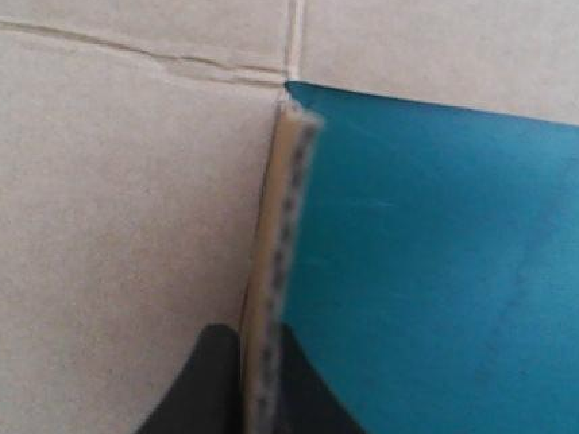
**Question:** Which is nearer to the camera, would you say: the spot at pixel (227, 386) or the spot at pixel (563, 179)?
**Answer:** The spot at pixel (227, 386)

